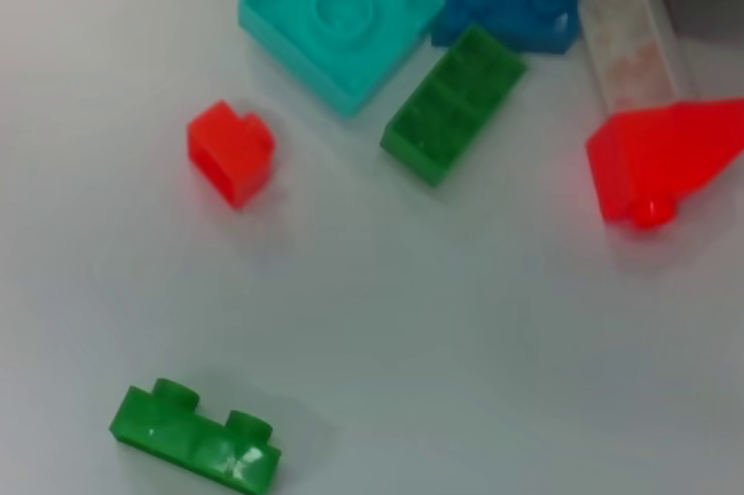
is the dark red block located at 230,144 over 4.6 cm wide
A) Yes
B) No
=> B
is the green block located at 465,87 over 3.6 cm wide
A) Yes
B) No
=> B
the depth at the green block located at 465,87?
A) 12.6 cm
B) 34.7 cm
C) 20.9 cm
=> C
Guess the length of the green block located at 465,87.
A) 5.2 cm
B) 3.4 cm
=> B
